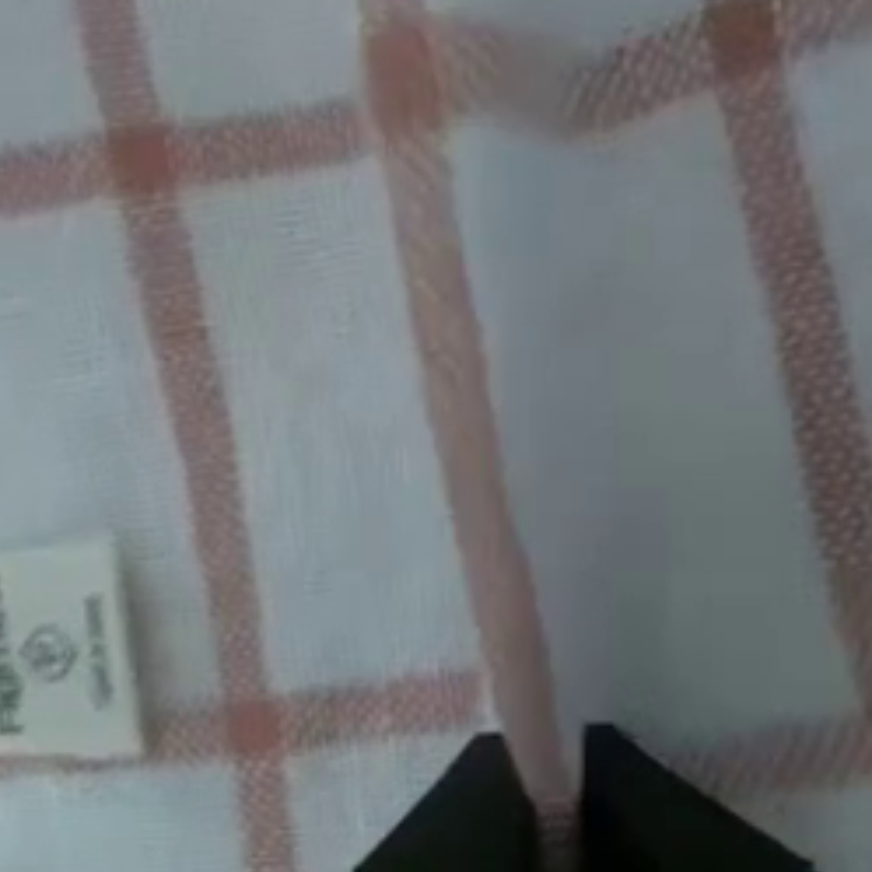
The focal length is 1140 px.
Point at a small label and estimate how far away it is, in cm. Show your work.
Location: (29, 607)
Endpoints: (19, 556), (47, 754)
Span in pixels = sqrt((47 - 19)**2 + (754 - 556)**2) = 200 px
Real span ~ 2.3 cm
Depth = focal length * real span / span in pixels = 1140 * 2.3 / 200 = 13.1 cm
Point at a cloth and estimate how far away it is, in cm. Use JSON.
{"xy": [604, 320], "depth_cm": 12.0}
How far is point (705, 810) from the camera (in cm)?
8.7
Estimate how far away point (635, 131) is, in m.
0.12
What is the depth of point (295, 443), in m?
0.13
